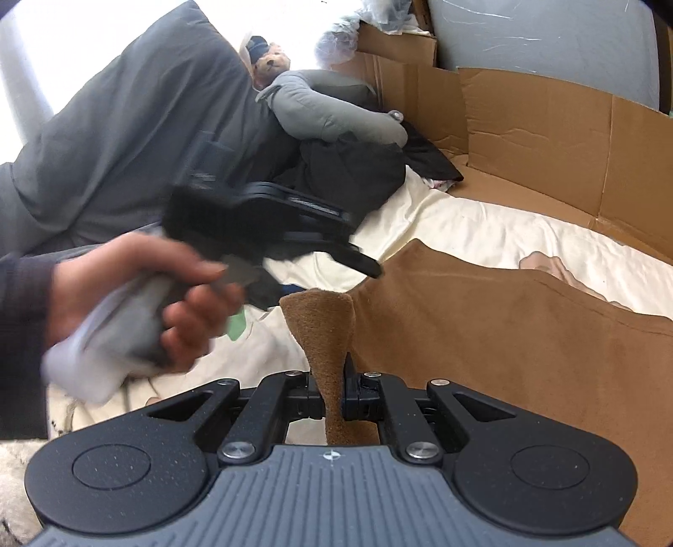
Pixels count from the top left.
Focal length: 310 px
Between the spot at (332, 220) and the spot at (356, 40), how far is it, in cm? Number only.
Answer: 55.5
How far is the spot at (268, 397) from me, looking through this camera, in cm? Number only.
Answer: 8.5
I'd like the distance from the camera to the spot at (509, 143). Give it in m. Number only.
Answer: 0.471
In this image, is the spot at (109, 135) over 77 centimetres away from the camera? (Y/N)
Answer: N.
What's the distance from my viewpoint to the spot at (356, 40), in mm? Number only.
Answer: 516
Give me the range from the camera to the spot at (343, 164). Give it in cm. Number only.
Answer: 44.8
